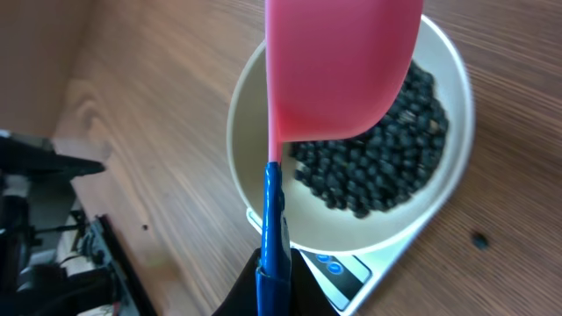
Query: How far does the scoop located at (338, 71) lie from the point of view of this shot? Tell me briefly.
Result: The camera is 81 mm from the scoop located at (338, 71).
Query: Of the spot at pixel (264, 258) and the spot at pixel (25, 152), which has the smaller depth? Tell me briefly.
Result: The spot at pixel (264, 258) is nearer the lens.
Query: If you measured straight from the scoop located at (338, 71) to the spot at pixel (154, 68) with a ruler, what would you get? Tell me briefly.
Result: Approximately 501 mm.
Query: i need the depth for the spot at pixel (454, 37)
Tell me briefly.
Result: The depth is 236 mm.
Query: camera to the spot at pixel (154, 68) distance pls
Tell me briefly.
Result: Maybe 503 mm.
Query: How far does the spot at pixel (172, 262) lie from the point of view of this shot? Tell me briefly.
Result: It's about 438 mm away.
